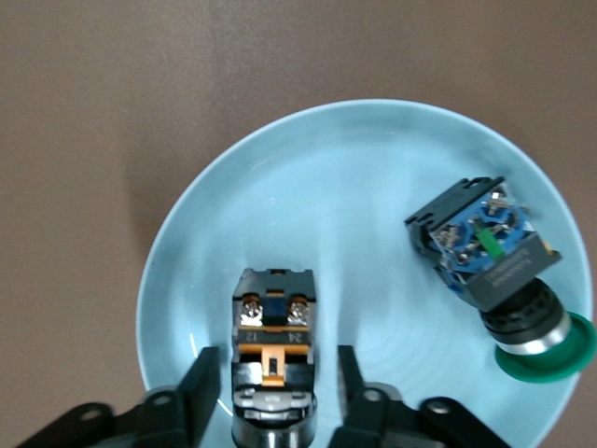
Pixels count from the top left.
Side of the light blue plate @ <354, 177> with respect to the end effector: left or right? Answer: Right, judging by the image.
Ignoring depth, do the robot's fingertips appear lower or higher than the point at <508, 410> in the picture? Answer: The robot's fingertips are higher in the picture.
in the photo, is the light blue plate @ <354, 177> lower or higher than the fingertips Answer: In the photo, the light blue plate @ <354, 177> appears higher than the fingertips.
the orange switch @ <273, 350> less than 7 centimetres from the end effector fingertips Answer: yes
